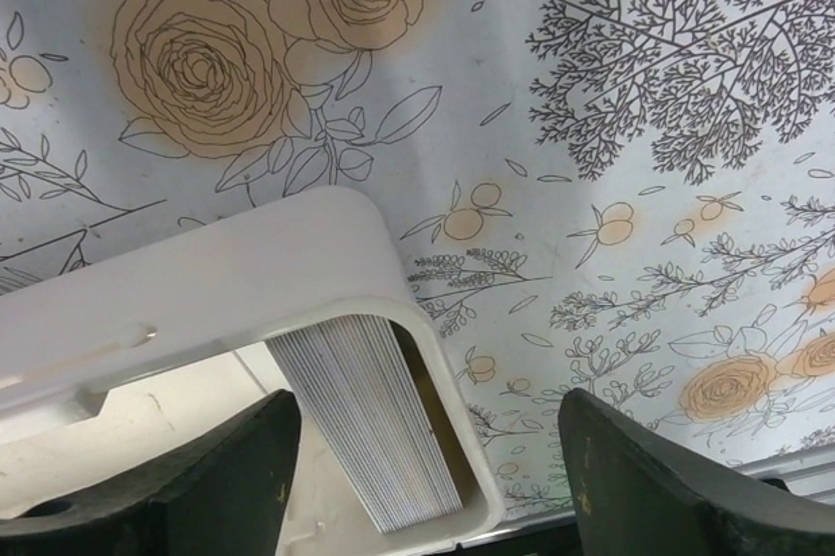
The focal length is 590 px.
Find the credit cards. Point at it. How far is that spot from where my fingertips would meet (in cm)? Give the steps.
Where the fingertips would meet: pixel (428, 402), depth ≈ 14.9 cm
Credit cards: pixel (374, 412), depth ≈ 13.6 cm
Ahead = object depth − fingertip depth = 13.6 − 14.9 = -1.3 cm
Right of the fingertips ≈ -1.3 cm
Down from the fingertips ≈ 0.1 cm
Straight-line distance = √(ahead² + right² + down²) = √((-1.3)² + (-1.3)² + 0.1²) = 1.8 cm
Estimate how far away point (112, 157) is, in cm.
14.5
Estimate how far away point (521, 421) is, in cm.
23.7
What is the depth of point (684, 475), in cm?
8.7
